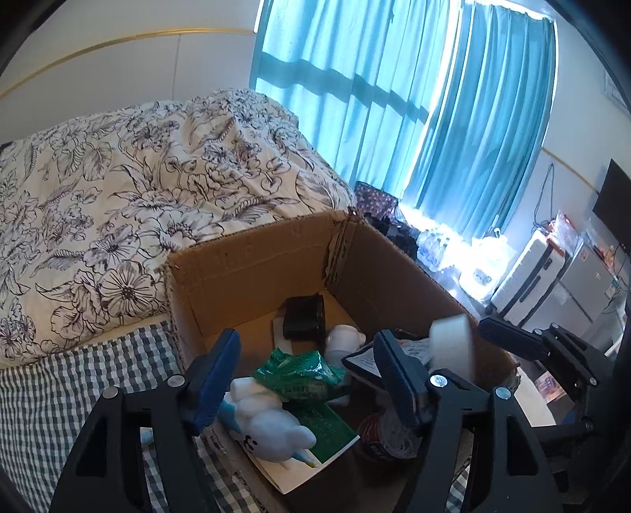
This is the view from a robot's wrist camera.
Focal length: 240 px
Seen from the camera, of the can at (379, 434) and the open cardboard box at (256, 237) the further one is the open cardboard box.
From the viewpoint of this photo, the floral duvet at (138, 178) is 14.2 in away.
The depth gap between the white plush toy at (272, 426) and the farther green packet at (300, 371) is 0.8 in.
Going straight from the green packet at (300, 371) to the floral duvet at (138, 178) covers 17.8 in.
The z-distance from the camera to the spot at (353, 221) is 11.3 in.
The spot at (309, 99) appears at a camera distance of 42.4 in.
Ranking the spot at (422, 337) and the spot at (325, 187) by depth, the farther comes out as the spot at (325, 187).
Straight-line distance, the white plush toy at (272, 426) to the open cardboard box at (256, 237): 6.8 in.
